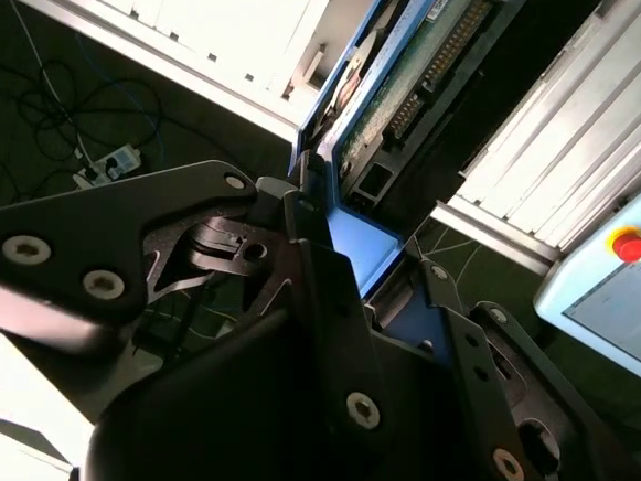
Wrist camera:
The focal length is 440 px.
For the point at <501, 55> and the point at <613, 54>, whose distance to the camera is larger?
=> point at <613, 54>
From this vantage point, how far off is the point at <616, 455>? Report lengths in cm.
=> 9.2
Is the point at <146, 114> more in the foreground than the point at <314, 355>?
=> No.
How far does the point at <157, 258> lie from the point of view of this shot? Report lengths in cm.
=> 9.3
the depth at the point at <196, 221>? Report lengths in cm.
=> 9.6
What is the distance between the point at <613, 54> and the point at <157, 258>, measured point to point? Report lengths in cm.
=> 47.6
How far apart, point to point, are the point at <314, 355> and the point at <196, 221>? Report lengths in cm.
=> 4.2
